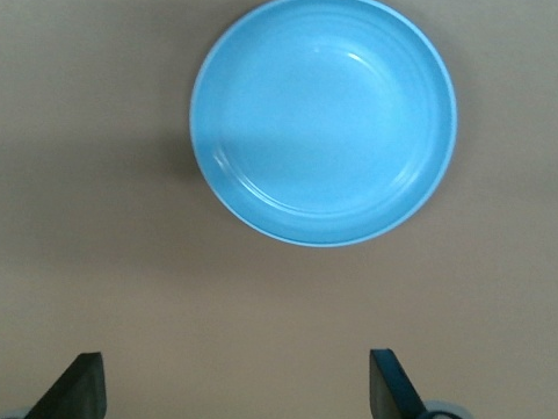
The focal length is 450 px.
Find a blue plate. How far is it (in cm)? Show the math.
Pixel: (324, 107)
Edges: (190, 118), (456, 118)
Size in the image = 456 − 190 = 266 px
True size ≈ 19.6 cm
Depth = focal length × true size ÷ size in the image = 450 × 19.6 ÷ 266 = 33.2 cm
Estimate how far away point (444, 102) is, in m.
0.32
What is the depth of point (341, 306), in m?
0.43
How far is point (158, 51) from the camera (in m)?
0.35
